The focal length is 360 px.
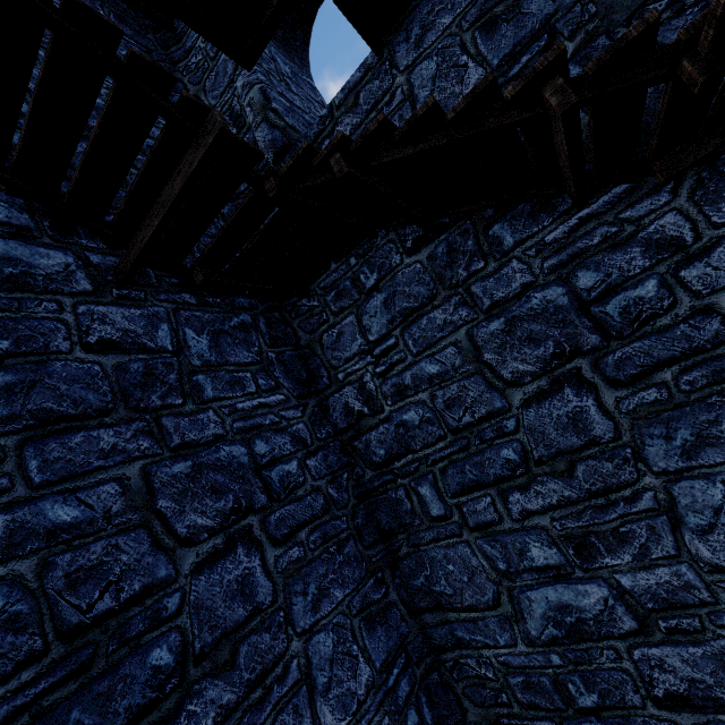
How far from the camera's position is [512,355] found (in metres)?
3.85

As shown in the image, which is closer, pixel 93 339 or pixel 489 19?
pixel 93 339

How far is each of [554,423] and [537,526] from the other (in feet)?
3.69

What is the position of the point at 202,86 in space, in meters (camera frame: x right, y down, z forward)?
(-2.84, -4.89, 6.42)

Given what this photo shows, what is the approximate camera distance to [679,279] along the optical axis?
3082mm

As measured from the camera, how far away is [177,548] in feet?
10.1

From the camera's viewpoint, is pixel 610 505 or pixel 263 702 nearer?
pixel 263 702

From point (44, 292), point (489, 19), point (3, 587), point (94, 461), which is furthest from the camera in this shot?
point (489, 19)

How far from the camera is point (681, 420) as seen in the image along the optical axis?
123 inches

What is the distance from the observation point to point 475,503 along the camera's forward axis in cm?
417

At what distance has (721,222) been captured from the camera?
292cm

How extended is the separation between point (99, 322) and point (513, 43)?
4.97m

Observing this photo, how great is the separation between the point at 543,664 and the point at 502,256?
4.37 meters

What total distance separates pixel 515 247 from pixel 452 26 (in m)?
2.58

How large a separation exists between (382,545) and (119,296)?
4.26m

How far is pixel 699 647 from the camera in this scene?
3154 mm

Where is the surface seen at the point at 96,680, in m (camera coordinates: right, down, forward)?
(-1.74, 2.08, 2.37)

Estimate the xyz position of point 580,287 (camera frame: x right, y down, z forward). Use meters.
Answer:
(2.09, -0.72, 3.48)

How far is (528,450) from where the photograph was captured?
12.5ft

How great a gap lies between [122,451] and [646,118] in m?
5.36

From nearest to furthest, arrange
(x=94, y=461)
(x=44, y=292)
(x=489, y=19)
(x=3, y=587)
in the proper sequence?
(x=3, y=587), (x=94, y=461), (x=44, y=292), (x=489, y=19)

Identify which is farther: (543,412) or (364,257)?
(364,257)

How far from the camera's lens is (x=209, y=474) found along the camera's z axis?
3584 mm
